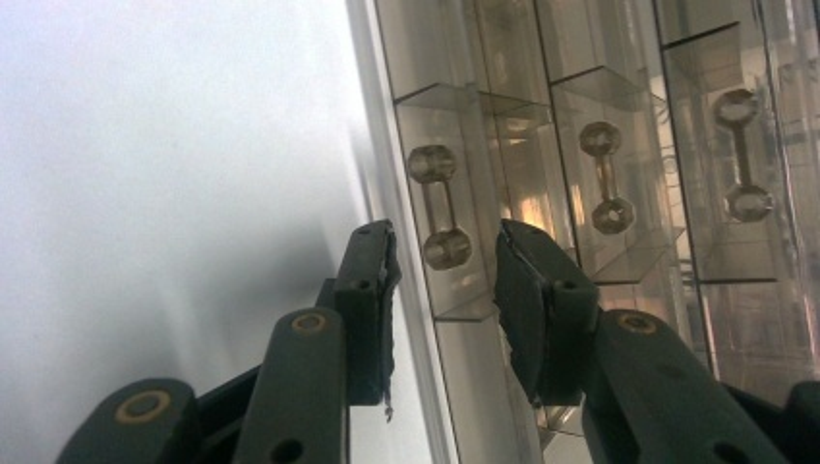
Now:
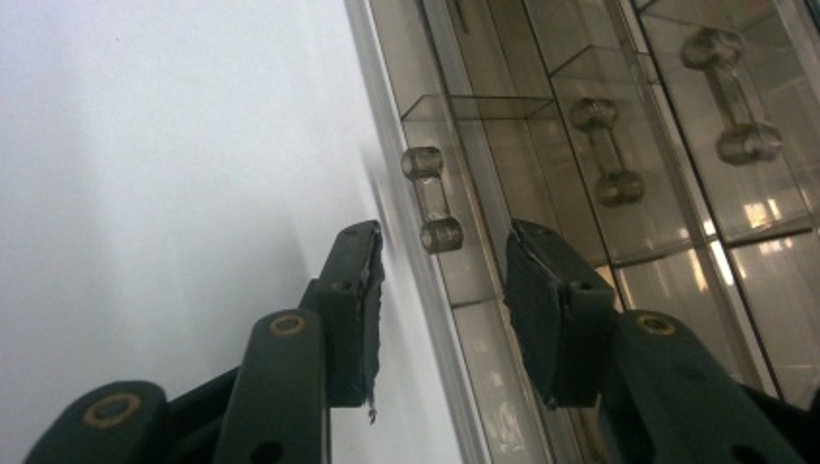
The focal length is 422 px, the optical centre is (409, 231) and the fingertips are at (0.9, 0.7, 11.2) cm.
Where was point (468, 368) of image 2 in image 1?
[446, 382]
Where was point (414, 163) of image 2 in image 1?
[431, 164]
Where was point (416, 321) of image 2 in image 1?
[399, 336]
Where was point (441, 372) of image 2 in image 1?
[419, 388]
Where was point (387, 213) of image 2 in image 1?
[375, 213]
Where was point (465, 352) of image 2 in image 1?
[444, 366]
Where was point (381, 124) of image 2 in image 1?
[372, 107]
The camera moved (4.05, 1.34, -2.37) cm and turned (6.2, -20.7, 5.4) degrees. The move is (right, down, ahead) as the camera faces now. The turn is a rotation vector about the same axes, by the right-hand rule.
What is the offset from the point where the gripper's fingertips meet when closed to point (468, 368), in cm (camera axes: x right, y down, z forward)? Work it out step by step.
Same point in image 1: (446, 382)
Lens distortion: small
Without the rotation = (446, 382) rotated by (-6.2, 20.7, -5.4) degrees = (638, 445)
Disparity in x = 638 - 468 = 170 px
Pixels from centre = 638 - 409 = 229 px
Depth = (focal length * move right - pixels from centre * move ahead) / disparity = (422 * 4.05 - 229 * (-2.37)) / 170 = (1709.1 - (-542.73)) / 170 = 2251.83 / 170 = 13.2 cm
Right of the camera = (x - centre x) * depth / focal length = (468 - 409) * 13.2 / 422 = 1.8 cm
Down from the camera = (y - centre y) * depth / focal length = (368 - 231) * 13.2 / 422 = 4.3 cm
From the fingertips = (right, down, depth) - fingertips = (1.8, 4.3, 13.2) - (0.9, 0.7, 11.2) = (0.9, 3.6, 2.0) cm
Between the fingers? no
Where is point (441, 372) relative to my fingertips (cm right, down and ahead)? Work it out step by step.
Same point in image 1: (419, 388)
Lens distortion: small
Without the rotation = (419, 388) rotated by (-6.2, 20.7, -5.4) degrees = (605, 450)
Disparity in x = 605 - 441 = 164 px
Pixels from centre = 605 - 409 = 196 px
Depth = (focal length * move right - pixels from centre * move ahead) / disparity = (422 * 4.05 - 196 * (-2.37)) / 164 = (1709.1 - (-464.52)) / 164 = 2173.62 / 164 = 13.3 cm
Right of the camera = (x - centre x) * depth / focal length = (441 - 409) * 13.3 / 422 = 1.0 cm
Down from the camera = (y - centre y) * depth / focal length = (372 - 231) * 13.3 / 422 = 4.4 cm
From the fingertips = (right, down, depth) - fingertips = (1.0, 4.4, 13.3) - (0.9, 0.7, 11.2) = (0.1, 3.7, 2.1) cm
Between the fingers? no
